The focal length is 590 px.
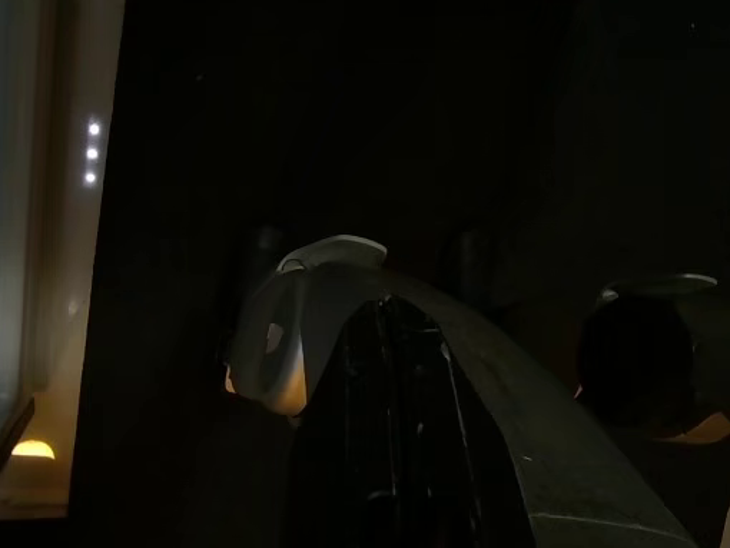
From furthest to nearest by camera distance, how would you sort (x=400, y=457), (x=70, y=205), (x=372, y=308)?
1. (x=70, y=205)
2. (x=372, y=308)
3. (x=400, y=457)

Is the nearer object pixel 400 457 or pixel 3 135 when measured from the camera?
pixel 400 457

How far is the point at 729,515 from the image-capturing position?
0.919 metres

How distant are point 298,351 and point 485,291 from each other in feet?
1.496

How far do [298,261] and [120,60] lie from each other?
373 mm

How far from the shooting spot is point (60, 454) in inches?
25.35

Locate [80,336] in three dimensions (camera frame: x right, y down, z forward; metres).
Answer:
(-0.307, 0.068, 0.620)

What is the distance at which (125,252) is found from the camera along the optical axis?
617 millimetres

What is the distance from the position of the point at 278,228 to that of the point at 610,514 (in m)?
0.585

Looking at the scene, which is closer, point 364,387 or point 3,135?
point 364,387

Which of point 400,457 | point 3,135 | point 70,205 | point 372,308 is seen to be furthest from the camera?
point 70,205

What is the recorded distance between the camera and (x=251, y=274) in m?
0.668

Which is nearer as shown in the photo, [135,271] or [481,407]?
[481,407]

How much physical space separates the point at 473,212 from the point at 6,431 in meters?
0.528

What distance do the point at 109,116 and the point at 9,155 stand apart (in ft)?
0.500

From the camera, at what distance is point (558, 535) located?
87mm

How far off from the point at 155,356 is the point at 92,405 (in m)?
0.086

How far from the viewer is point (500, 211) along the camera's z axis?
0.691 meters

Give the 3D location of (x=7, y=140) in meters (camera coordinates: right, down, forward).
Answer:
(-0.279, -0.104, 0.440)

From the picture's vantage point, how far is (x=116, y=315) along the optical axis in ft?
2.065

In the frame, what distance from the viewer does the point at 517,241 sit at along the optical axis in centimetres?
70.8

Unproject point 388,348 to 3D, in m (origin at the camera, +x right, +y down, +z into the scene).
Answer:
(0.004, 0.011, 0.091)

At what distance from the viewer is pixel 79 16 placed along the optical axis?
551mm
